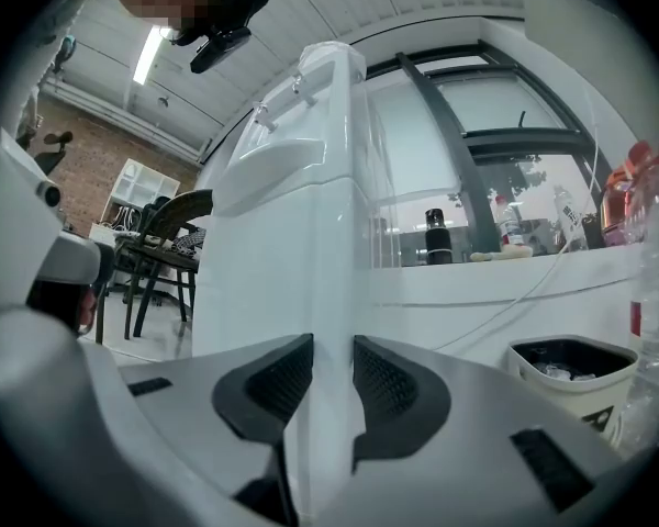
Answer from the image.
- proximity winner the spot at <438, 154> vs the spot at <198, 171>: spot at <438, 154>
- the spot at <227, 123> depth value (cm): 198
- camera-to-spot at <208, 147> distance (cm): 232
- depth to the spot at <265, 288> (cm): 15
- larger camera distance the spot at <279, 181> or the spot at <475, 200>: spot at <475, 200>
